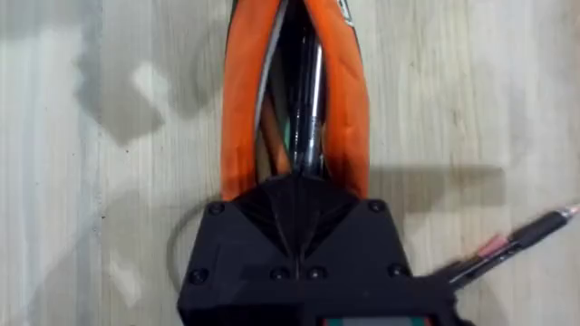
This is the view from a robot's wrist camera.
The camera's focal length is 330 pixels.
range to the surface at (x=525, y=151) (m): 0.236
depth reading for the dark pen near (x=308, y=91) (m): 0.196
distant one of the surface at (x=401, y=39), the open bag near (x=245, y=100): surface at (x=401, y=39)
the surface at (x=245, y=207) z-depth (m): 0.164
